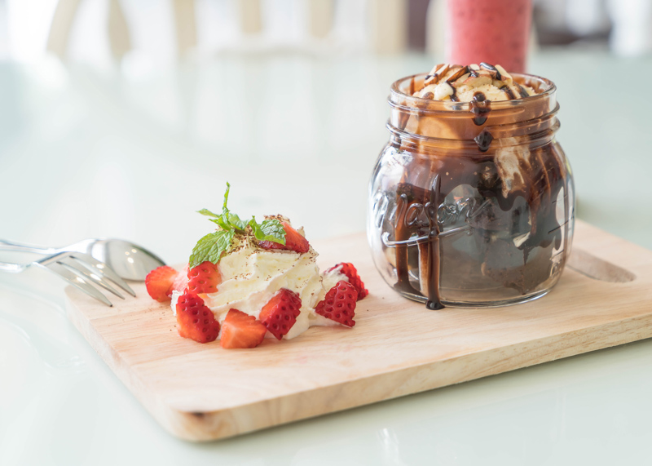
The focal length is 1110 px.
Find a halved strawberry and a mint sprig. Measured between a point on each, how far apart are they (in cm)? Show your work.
Halved strawberry: pixel (280, 312), depth ≈ 46.9 cm
Mint sprig: pixel (229, 233), depth ≈ 49.2 cm
Gap across the image ≈ 4.1 cm
Depth gap = 49.2 - 46.9 = 2.3 cm
Total distance = sqrt(gap across the image^2 + depth gap^2) = sqrt(4.1^2 + 2.3^2) = 4.7 cm
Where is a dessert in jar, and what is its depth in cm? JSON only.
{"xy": [472, 188], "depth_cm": 48.0}
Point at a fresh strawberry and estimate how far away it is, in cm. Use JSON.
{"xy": [196, 319], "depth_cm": 47.3}
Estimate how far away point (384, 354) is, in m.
0.46
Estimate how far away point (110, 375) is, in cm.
46.9
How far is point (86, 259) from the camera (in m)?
0.54
